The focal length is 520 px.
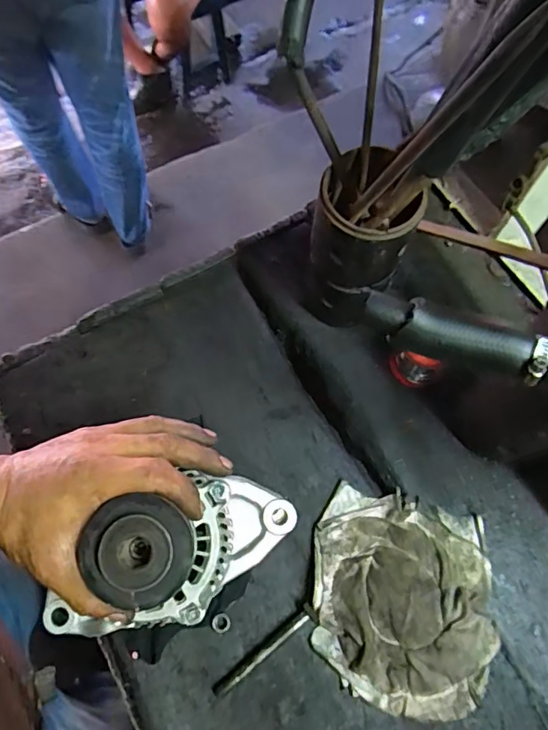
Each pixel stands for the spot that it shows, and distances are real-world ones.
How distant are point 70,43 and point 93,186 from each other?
0.363m

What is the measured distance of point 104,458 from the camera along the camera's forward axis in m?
0.328

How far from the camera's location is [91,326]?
52.7 cm

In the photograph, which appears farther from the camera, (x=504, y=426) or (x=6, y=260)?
(x=6, y=260)

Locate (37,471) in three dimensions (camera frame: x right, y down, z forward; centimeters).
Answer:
(-15.4, 6.9, 33.1)

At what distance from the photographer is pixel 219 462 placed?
1.204 feet

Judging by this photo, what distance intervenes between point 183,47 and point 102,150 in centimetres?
73.7

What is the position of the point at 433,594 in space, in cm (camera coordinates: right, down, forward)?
(13.3, 19.1, 43.2)

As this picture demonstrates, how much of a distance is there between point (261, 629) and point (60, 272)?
121.9cm

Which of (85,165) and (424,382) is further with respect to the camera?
(85,165)

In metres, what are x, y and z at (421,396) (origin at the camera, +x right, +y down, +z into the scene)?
(0.144, 0.031, 0.507)

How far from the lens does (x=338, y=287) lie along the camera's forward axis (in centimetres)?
46.5

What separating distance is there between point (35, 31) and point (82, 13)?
0.276 feet

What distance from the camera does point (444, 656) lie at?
1.346ft

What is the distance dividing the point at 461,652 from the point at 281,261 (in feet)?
1.306

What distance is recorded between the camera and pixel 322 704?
0.420 meters

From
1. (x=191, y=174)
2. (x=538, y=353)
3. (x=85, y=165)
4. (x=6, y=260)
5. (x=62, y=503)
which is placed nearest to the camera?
(x=538, y=353)

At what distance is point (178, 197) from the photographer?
1.510 metres

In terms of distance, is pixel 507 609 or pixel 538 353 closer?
pixel 538 353

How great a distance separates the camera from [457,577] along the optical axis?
0.444m

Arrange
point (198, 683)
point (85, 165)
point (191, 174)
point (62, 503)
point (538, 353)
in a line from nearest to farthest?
point (538, 353) → point (62, 503) → point (198, 683) → point (85, 165) → point (191, 174)

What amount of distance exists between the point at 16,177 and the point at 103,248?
1.828 ft

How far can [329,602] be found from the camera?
0.434 metres
